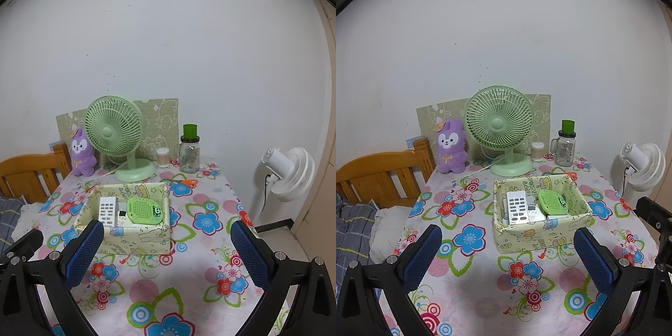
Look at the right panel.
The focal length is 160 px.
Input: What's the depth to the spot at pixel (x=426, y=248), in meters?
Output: 0.081 meters
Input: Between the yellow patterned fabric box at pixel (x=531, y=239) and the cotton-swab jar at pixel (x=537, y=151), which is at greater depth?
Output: the cotton-swab jar
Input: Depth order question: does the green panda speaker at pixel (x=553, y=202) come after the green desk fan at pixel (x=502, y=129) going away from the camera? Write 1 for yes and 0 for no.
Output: 0
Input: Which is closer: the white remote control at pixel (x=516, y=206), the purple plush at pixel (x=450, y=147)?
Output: the white remote control
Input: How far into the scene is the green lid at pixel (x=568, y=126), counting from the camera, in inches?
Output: 21.8 inches
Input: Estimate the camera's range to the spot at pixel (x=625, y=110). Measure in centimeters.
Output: 65.9 centimeters
